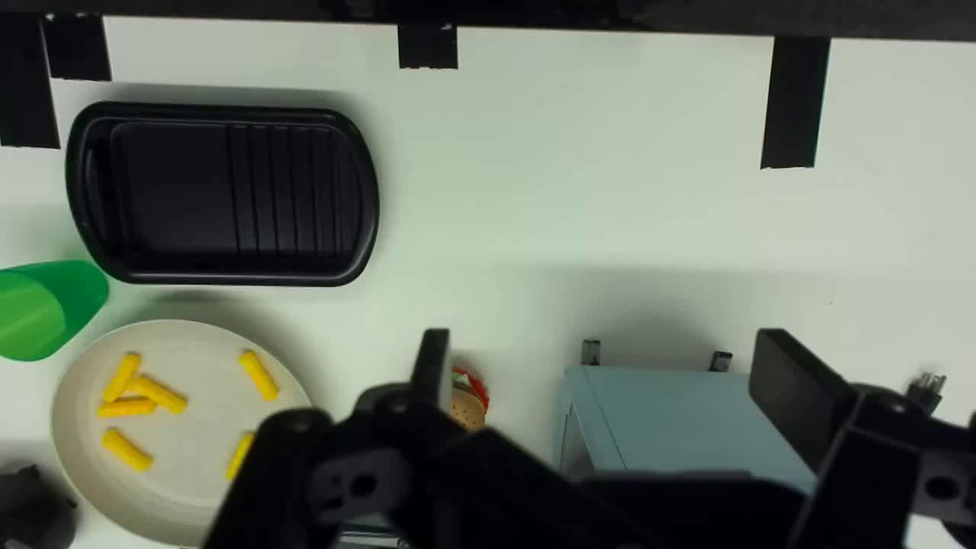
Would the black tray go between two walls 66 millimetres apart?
no
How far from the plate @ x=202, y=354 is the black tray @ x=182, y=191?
~158 millimetres
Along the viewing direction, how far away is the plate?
~541 millimetres
